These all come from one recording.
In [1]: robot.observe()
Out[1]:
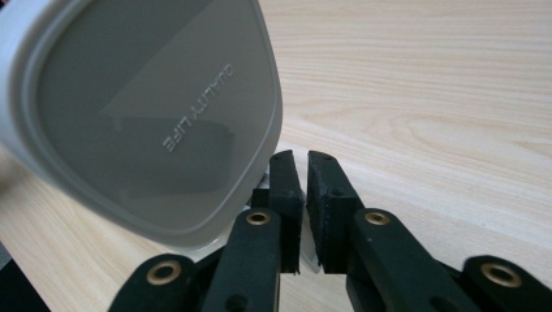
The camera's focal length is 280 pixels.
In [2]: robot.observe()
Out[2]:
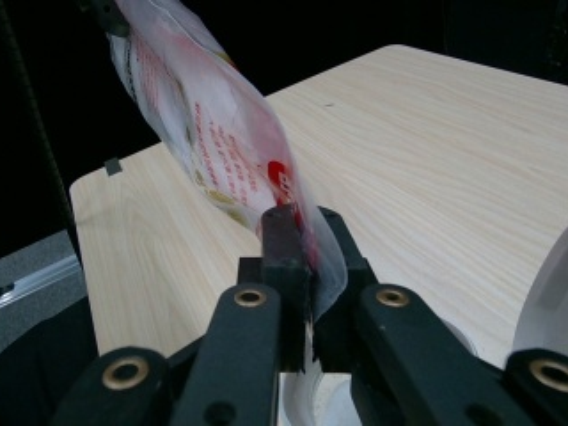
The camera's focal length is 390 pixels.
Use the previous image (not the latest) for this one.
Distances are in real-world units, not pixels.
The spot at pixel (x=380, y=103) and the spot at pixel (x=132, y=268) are 24.6 centimetres apart.
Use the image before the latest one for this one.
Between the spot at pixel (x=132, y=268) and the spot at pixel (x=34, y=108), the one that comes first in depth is the spot at pixel (x=34, y=108).
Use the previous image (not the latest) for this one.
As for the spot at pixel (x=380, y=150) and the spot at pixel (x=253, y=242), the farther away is the spot at pixel (x=380, y=150).
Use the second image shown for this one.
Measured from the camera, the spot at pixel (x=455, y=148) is 43.0 centimetres away.
